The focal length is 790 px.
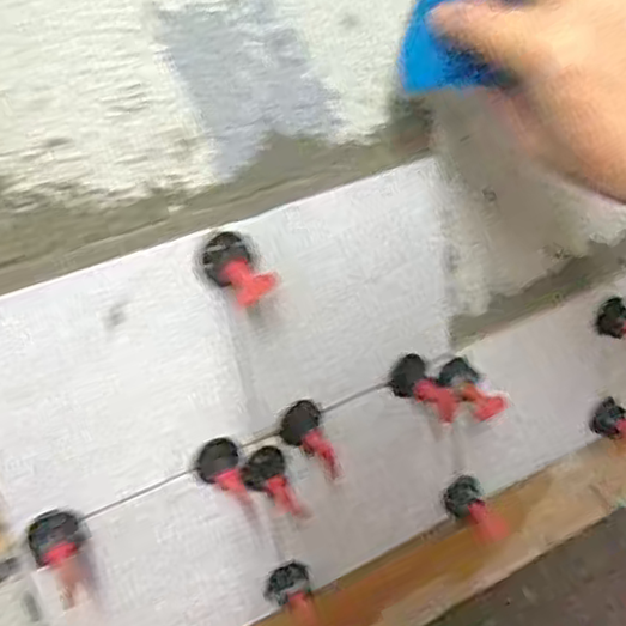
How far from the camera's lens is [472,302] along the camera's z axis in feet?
1.863

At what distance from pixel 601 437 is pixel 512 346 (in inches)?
4.85

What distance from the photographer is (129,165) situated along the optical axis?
413 millimetres

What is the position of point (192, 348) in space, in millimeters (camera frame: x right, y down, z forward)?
(-68, 20, 452)

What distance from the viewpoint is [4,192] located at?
391 millimetres

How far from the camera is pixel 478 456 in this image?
62.1 centimetres

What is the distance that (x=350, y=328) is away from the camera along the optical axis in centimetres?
51.4

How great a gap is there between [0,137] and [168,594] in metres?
0.307

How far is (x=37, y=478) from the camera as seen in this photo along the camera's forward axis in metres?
0.439

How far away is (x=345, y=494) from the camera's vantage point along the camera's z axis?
562 millimetres

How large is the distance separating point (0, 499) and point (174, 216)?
0.588 feet

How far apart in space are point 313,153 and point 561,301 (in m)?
0.281

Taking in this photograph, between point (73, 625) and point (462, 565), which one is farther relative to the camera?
point (462, 565)

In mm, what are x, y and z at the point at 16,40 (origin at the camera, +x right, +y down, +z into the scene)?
(-138, -127, 363)

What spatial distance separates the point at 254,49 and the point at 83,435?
22.9 centimetres

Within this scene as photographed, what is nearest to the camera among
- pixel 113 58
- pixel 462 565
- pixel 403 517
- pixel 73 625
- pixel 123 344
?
pixel 113 58

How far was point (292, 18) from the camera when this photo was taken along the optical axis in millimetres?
417

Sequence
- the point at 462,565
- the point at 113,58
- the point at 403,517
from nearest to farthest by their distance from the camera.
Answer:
the point at 113,58 → the point at 403,517 → the point at 462,565

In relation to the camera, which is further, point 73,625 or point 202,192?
point 73,625

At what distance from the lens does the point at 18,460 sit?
0.430 metres

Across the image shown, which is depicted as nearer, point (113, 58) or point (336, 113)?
point (113, 58)

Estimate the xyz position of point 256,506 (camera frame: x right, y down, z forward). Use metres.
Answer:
(-0.036, 0.125, 0.525)

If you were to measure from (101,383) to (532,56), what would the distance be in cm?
27.6
